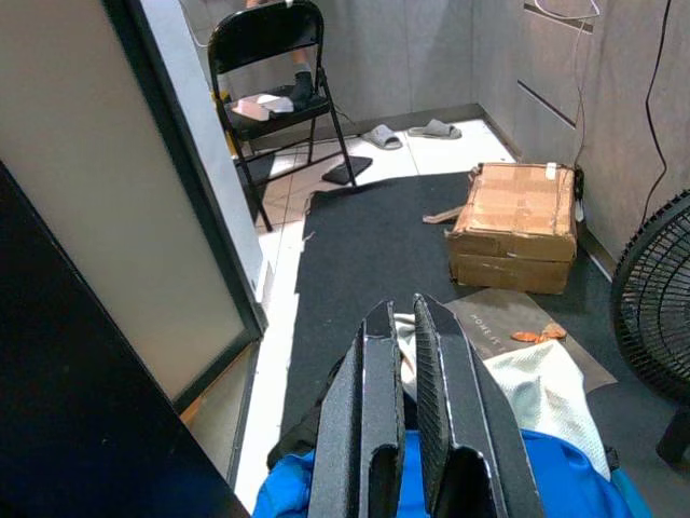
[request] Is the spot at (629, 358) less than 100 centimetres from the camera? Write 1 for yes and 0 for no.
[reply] 1
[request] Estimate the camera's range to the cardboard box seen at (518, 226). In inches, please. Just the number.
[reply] 44.7
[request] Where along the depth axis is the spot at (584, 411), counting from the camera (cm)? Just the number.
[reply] 36.1
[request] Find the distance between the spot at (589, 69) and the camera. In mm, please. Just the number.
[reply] 1154
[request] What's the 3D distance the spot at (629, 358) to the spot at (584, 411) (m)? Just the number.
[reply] 0.283
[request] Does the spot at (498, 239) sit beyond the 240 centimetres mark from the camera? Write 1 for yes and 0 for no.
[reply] 0
